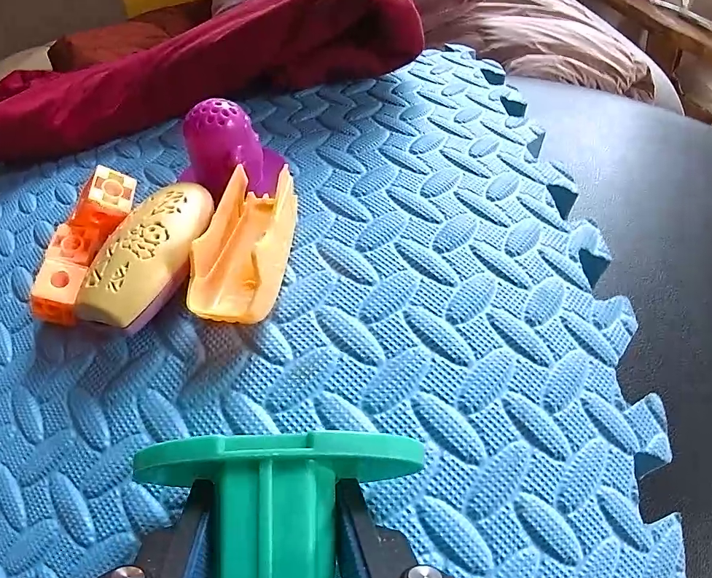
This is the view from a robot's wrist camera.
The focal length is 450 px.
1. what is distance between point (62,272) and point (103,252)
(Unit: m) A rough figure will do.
0.02 meters.
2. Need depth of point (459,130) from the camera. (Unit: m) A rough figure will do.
0.24 meters.
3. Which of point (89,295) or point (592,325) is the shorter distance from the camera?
Point (89,295).
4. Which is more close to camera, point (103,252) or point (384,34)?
Point (103,252).
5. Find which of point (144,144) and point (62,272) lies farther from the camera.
Point (144,144).
